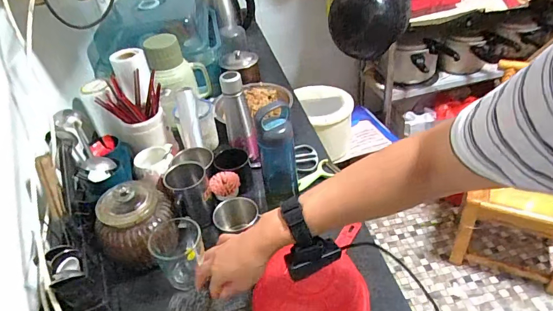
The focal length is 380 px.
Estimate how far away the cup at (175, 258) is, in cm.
68.2
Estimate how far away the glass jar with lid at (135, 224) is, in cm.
69.1
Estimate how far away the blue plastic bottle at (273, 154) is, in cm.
73.4
